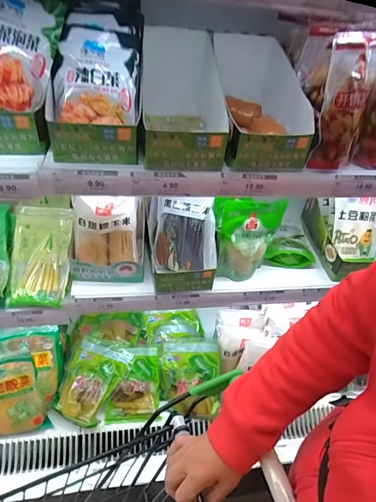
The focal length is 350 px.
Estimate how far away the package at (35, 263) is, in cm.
77.3
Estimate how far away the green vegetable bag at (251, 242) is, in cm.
78.0
